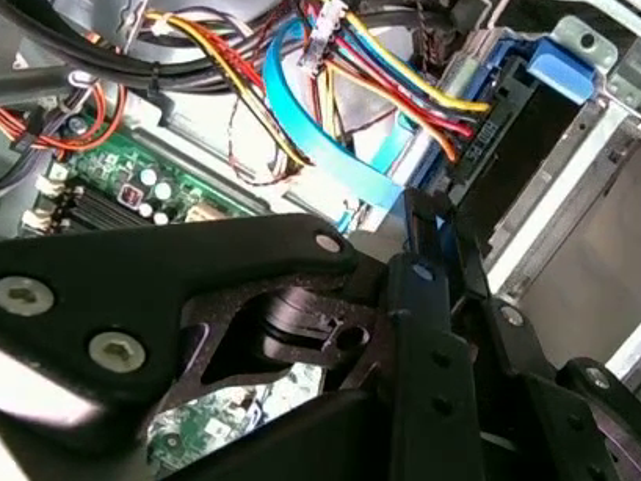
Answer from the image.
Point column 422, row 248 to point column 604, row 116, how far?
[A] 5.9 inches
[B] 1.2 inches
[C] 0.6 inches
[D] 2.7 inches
D
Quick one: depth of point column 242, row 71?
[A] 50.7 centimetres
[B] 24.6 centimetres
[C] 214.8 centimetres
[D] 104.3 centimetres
B
